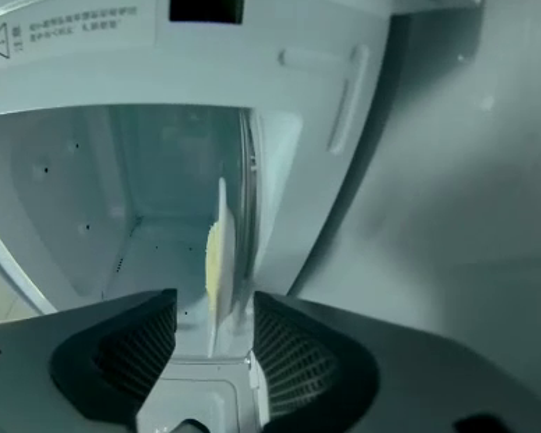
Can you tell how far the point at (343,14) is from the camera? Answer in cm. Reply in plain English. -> In this image, the depth of the point at (343,14) is roughly 5 cm.
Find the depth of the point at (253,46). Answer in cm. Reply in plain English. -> The camera sees the point at (253,46) at a depth of 5 cm.
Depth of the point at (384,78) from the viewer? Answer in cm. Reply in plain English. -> From where the picture was taken, the point at (384,78) is about 9 cm away.
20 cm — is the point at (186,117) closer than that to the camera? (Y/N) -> N
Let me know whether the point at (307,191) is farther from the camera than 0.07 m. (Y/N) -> Y
